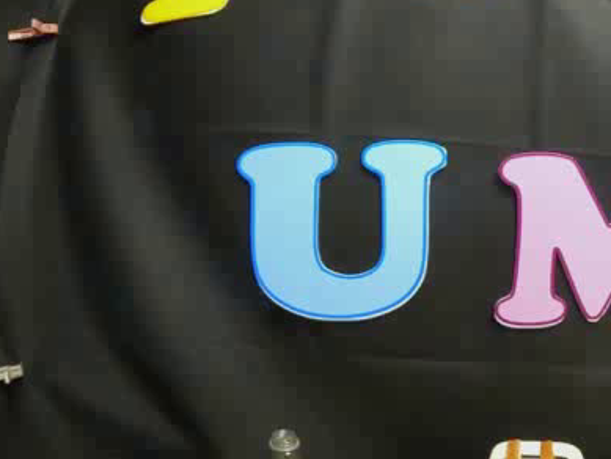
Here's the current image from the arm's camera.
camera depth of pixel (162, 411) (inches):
32.7
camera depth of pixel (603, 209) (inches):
26.3
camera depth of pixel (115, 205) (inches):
33.3
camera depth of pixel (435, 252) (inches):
29.1
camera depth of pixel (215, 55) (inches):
33.6
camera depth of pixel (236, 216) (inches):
32.6
